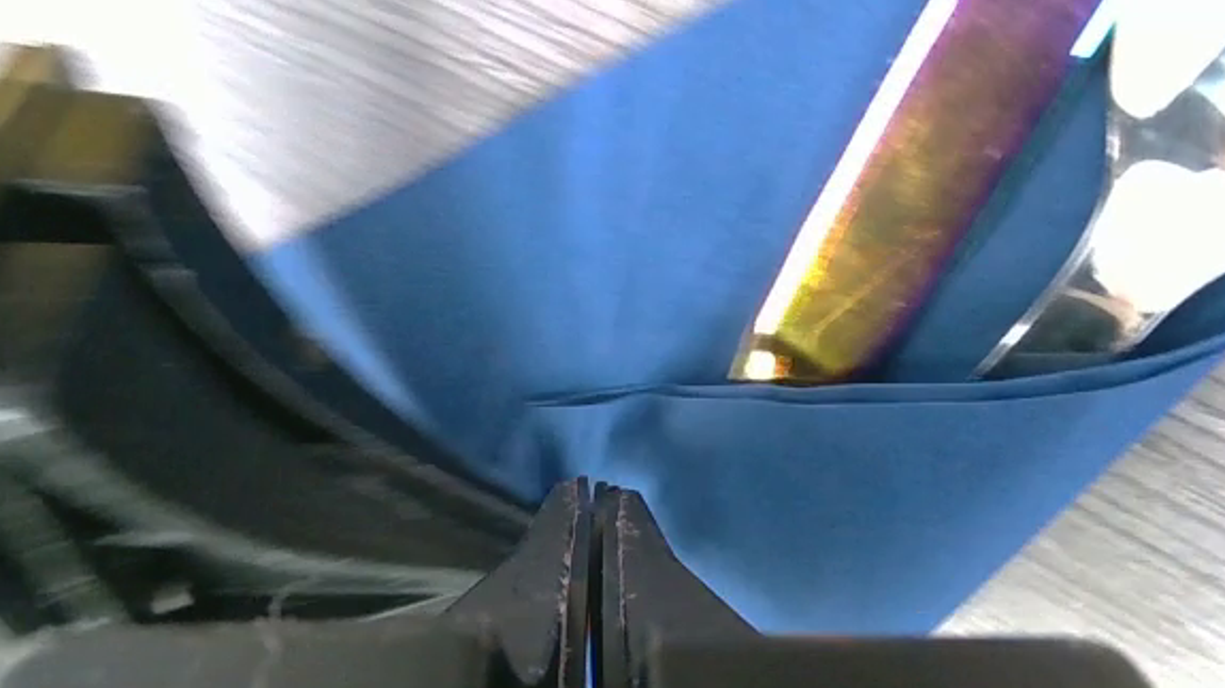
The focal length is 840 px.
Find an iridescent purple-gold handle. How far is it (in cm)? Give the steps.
Pixel: (985, 58)
Endpoints: (876, 97), (1004, 169)
Size in the image = sqrt((1004 - 876)**2 + (169 - 97)**2) = 147 px
True size ~ 1.9 cm
Distance from the camera = focal length * true size / size in the image = 840 * 1.9 / 147 = 10.9 cm
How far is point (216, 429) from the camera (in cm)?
11.0
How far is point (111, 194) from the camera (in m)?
0.097
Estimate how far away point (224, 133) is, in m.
0.188
